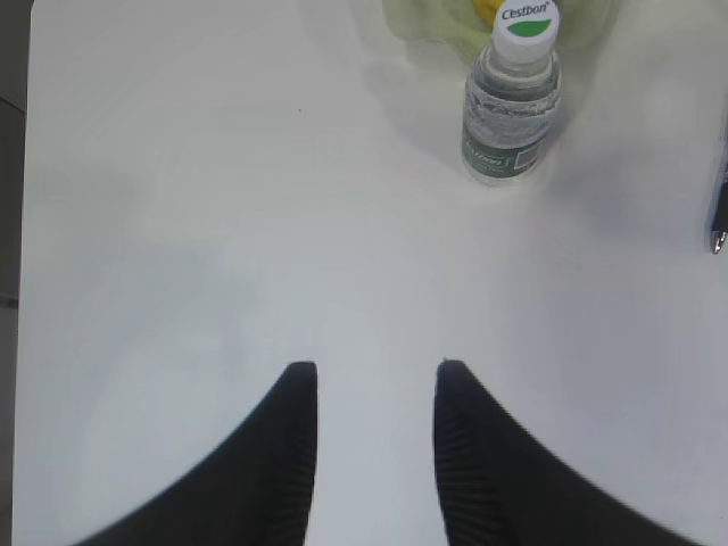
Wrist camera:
Measure the sideways offset of the bottle from the jaws. (Unit: inches)
I need to move sideways to line up with the bottle, and the move is 3.1 inches to the right.
Along the gripper's forward direction, how far do the fingertips have left to the bottle in inches?
The approach-axis offset between the TCP and the bottle is 8.8 inches.
Teleop question: on the wrist feed, do I drive up or down to aim at the bottle?
Going by the hand-eye camera, the hand must shift toward the bottle up.
